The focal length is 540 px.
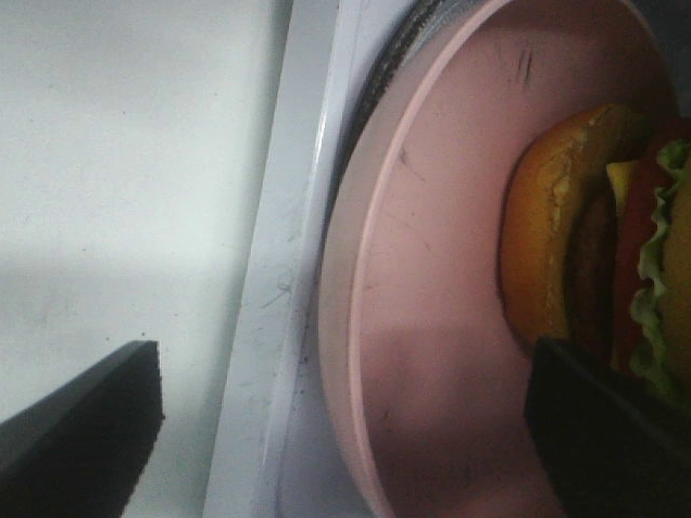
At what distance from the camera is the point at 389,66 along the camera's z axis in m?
0.163

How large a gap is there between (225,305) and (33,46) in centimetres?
10.0

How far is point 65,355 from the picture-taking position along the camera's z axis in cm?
16.8

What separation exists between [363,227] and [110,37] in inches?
4.03

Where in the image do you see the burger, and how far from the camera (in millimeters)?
[583, 250], 182 millimeters

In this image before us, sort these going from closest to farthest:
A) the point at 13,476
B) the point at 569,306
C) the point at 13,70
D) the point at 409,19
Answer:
the point at 13,476 < the point at 13,70 < the point at 409,19 < the point at 569,306

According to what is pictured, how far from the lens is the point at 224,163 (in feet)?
0.624

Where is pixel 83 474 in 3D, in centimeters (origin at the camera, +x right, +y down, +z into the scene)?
(-4.2, 3.4, 8.8)

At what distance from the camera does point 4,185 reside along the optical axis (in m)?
0.151

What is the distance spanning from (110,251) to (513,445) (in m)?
0.167

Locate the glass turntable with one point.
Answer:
(396, 52)

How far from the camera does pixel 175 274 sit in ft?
0.610

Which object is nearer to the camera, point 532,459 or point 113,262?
point 113,262

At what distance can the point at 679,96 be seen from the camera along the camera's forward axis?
21.8 centimetres

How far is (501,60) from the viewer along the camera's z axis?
182 millimetres

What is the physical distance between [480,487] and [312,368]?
86mm

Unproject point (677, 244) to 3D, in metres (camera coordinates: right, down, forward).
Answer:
(0.094, -0.004, 0.155)

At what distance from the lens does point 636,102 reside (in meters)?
0.216

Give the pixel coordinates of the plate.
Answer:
(432, 326)
